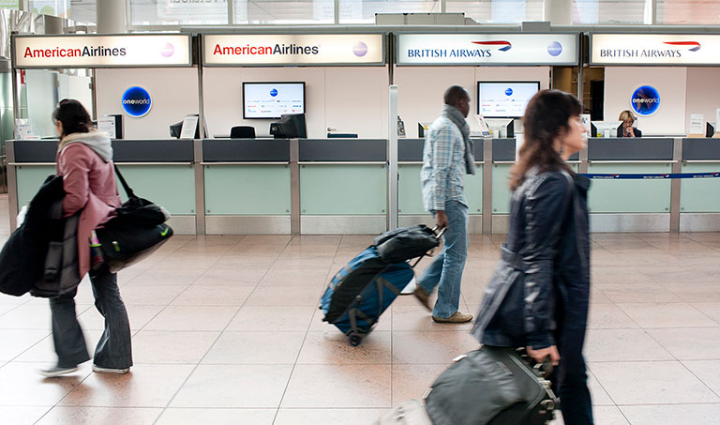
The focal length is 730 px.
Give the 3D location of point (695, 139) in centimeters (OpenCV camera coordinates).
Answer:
(415, -90, 903)

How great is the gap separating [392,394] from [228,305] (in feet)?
7.26

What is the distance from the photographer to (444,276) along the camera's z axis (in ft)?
16.1

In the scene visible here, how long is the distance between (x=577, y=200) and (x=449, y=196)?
232cm

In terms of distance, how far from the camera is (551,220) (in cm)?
235

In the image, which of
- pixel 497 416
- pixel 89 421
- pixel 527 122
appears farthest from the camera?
pixel 89 421

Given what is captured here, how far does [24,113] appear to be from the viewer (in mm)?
16516

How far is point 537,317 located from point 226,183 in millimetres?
7114

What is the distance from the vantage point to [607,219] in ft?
29.7

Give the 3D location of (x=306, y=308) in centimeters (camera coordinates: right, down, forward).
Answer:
(-41, 72, 551)

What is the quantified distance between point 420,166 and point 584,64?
2455 mm

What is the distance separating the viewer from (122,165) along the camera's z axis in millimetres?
9078

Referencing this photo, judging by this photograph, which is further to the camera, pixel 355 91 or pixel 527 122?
pixel 355 91

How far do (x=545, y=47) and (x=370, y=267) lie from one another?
5536 millimetres

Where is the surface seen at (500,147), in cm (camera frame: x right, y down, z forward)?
(171, -79, 892)

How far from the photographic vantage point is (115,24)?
13789 mm

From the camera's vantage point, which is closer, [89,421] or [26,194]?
[89,421]

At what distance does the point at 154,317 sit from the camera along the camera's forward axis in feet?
17.3

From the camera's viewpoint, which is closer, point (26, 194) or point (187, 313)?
point (187, 313)

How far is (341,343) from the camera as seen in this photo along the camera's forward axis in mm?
4625

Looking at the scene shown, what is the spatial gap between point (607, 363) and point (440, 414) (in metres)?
2.29

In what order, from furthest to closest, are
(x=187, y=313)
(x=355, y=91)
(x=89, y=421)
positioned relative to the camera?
(x=355, y=91) > (x=187, y=313) > (x=89, y=421)

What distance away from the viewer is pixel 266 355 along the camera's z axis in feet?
14.5
